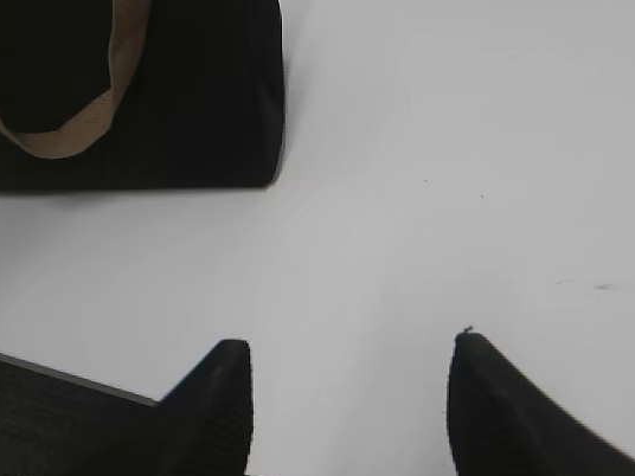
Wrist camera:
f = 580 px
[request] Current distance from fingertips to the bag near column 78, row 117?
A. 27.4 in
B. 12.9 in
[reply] B.
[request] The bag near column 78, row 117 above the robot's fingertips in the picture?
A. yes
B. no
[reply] A.
